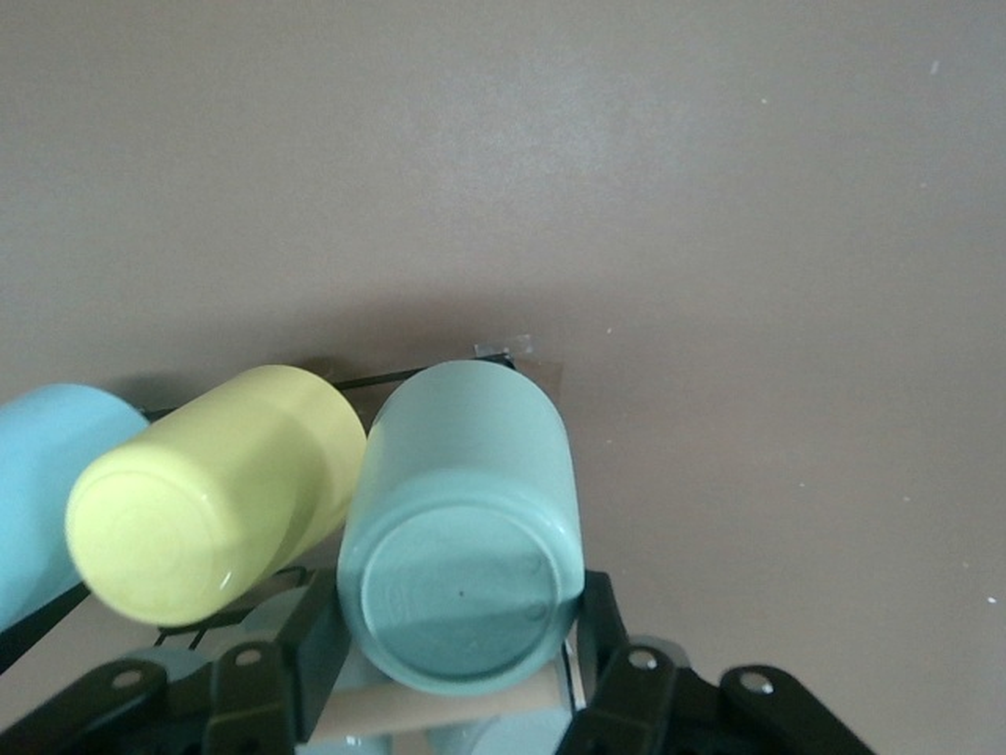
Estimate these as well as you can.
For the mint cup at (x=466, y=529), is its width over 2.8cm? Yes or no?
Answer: yes
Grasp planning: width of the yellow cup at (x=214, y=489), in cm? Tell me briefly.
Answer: Maybe 5.8cm.
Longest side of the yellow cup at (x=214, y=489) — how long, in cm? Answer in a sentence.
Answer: It's about 9.8cm long.
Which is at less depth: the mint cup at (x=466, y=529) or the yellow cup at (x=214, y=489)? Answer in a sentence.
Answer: It looks like the mint cup is nearer.
